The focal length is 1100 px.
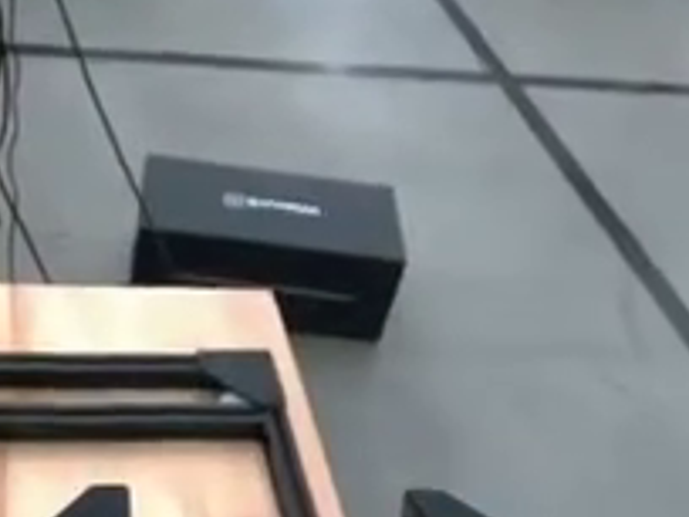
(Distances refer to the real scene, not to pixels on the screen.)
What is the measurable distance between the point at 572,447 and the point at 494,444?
0.171 meters

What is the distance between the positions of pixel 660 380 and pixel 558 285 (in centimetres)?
34.8

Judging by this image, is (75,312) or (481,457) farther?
(481,457)

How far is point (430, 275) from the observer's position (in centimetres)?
269.3

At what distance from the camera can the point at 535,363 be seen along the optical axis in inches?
98.65

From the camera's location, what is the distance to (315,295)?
229.7 centimetres

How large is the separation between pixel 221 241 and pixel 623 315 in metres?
1.058

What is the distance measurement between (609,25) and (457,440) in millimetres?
2384

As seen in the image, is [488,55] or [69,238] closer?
[69,238]

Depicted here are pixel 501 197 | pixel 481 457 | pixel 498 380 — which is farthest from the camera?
pixel 501 197

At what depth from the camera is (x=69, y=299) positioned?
0.890 m

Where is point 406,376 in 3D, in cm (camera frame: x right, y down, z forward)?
(12.3, 25.4, 236.7)

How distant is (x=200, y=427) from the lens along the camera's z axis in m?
0.806

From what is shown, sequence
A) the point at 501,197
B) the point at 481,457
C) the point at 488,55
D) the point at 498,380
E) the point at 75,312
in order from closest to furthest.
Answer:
1. the point at 75,312
2. the point at 481,457
3. the point at 498,380
4. the point at 501,197
5. the point at 488,55

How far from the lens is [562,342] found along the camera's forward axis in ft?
8.489

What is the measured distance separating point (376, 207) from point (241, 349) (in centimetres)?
153.2

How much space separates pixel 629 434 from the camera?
238.4cm

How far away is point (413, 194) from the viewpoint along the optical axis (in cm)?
296.4

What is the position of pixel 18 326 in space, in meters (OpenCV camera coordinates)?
(-0.260, 0.053, 0.847)

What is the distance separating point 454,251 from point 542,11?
5.430 ft

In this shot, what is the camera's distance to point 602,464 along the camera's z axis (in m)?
2.286

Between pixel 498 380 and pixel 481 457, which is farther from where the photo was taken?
pixel 498 380

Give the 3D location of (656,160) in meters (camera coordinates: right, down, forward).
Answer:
(0.887, -0.275, 3.419)
